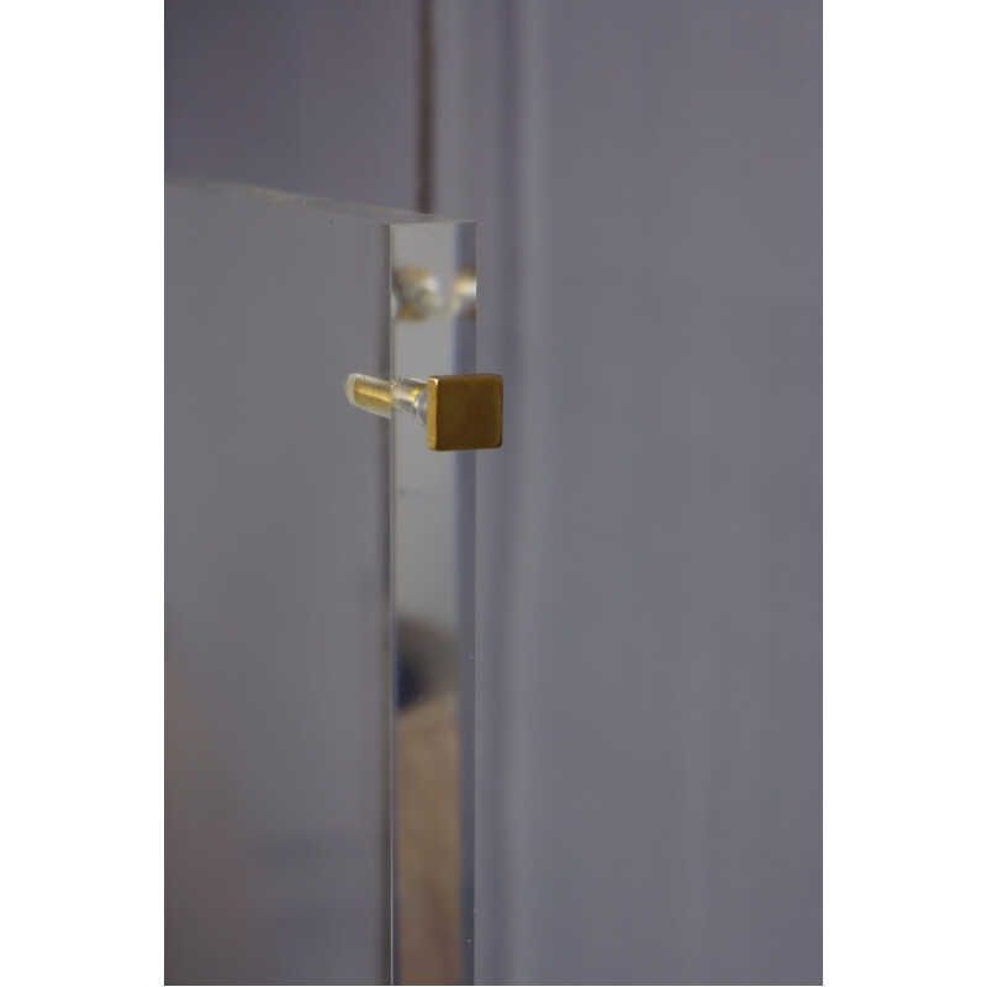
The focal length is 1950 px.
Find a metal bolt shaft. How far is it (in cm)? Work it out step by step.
Location: (388, 395)
Endpoints: (346, 386), (427, 402)
Size in pixels = √((427 - 346)² + (402 - 386)²) = 83 px
Physical size ≈ 1.3 cm
Depth = focal length · physical size / size in pixels = 1950 · 1.3 / 83 = 30.5 cm
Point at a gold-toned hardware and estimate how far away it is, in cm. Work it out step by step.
Location: (439, 406)
Endpoints: (347, 388), (502, 420)
Size in pixels = √((502 - 347)² + (420 - 388)²) = 158 px
Physical size ≈ 2.4 cm
Depth = focal length · physical size / size in pixels = 1950 · 2.4 / 158 = 29.6 cm
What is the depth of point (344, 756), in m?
0.357
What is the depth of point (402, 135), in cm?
33.0
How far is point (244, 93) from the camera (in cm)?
31.9
